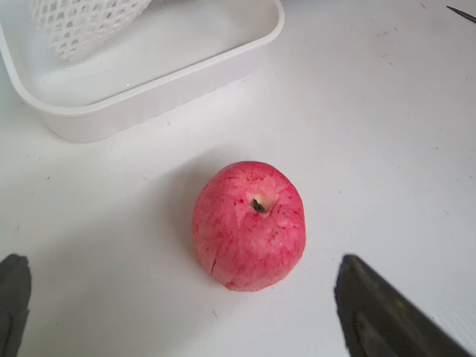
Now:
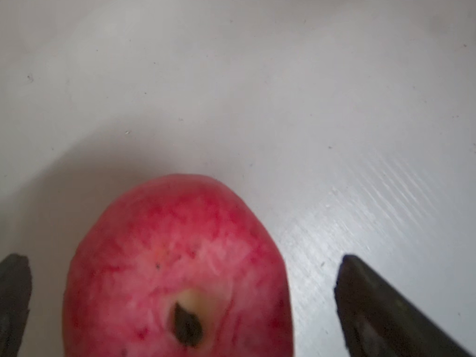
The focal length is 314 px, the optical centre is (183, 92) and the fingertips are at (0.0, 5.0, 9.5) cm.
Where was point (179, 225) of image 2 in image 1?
[256, 168]
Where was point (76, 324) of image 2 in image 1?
[210, 196]
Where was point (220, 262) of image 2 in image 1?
[273, 185]
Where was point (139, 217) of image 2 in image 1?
[240, 165]
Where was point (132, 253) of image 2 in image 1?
[237, 173]
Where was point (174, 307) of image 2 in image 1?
[253, 199]
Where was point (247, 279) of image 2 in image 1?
[284, 194]
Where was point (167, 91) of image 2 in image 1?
[241, 141]
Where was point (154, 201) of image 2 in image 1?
[245, 162]
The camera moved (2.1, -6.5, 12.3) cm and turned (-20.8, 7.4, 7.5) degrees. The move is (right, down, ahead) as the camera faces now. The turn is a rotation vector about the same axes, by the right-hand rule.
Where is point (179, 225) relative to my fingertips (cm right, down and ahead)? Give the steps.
Match in image 1: (256, 168)
Lens distortion: small
With the camera's turn undone = (256, 168) rotated by (20.8, -7.4, -7.5) degrees = (215, 45)
Shift in y = 45 - 225 = -180 px
Pixels from centre = 45 - 92 = -47 px
Depth = (focal length × move down - pixels from centre × move ahead) / shift = (314 × (-6.5) - (-47) × 12.3) / (-180) = (-2041 - (-578.1)) / (-180) = -1462.9 / (-180) = 8.1 cm
Right of the camera ≈ -0.1 cm
Down from the camera ≈ 3.2 cm
From the fingertips = (right, down, depth) - fingertips = (-0.1, 3.2, 8.1) - (0.0, 5.0, 9.5) = (-0.1, -1.8, -1.4) cm
Is that point where the fingertips would close? no
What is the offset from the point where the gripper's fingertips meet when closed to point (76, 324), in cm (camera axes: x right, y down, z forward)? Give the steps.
Match in image 1: (210, 196)
Lens distortion: small
With the camera's turn undone = (210, 196) rotated by (20.8, -7.4, -7.5) degrees = (174, 77)
Shift in y = 77 - 324 = -247 px
Pixels from centre = 77 - 92 = -15 px
Depth = (focal length × move down - pixels from centre × move ahead) / shift = (314 × (-6.5) - (-15) × 12.3) / (-247) = (-2041 - (-184.5)) / (-247) = -1856.5 / (-247) = 7.5 cm
Right of the camera ≈ -2.6 cm
Down from the camera ≈ 5.2 cm
From the fingertips = (right, down, depth) - fingertips = (-2.6, 5.2, 7.5) - (0.0, 5.0, 9.5) = (-2.6, 0.2, -2.0) cm
Is that point where the fingertips would close? maybe
